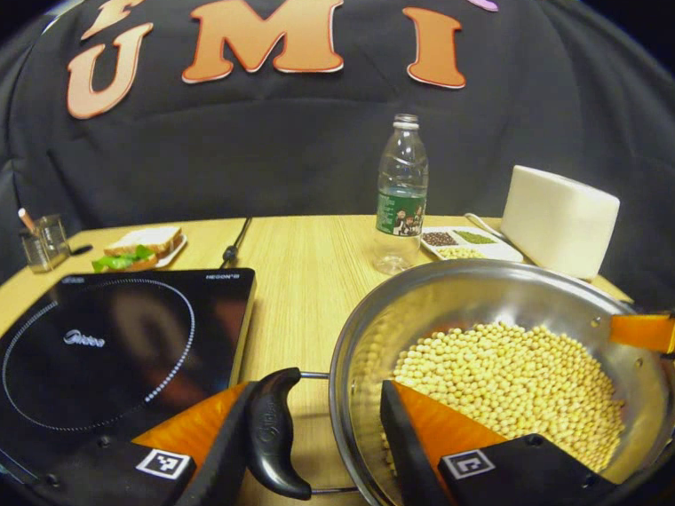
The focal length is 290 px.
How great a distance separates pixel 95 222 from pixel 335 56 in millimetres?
798

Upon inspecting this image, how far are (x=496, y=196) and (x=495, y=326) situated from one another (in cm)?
53.2

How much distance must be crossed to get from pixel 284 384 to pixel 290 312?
0.17m

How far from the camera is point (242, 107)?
51.1 centimetres

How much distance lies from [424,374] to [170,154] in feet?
2.25

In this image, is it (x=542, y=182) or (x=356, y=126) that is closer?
(x=542, y=182)

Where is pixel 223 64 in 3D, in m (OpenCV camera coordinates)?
(-0.232, -0.469, 0.446)

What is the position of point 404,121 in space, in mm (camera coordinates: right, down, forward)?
(85, -183, 308)

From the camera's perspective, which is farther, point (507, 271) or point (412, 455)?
point (507, 271)

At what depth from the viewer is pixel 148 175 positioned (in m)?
0.56

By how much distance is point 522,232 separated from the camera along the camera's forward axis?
0.44 m

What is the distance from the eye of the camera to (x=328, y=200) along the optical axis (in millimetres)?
633

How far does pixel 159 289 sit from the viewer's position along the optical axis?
23.3cm

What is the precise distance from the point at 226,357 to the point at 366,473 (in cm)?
12.4

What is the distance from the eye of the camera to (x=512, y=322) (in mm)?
235

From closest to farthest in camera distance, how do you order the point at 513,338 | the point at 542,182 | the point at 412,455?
the point at 412,455 < the point at 513,338 < the point at 542,182

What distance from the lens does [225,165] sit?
0.57m

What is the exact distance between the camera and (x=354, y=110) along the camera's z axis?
532mm

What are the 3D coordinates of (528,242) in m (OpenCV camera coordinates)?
(0.334, -0.024, 0.417)

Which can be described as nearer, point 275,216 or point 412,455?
point 412,455

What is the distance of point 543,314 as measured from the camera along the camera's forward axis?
0.23m

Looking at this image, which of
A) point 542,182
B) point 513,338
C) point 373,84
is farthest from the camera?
point 373,84

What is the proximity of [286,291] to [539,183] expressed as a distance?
17.92 inches
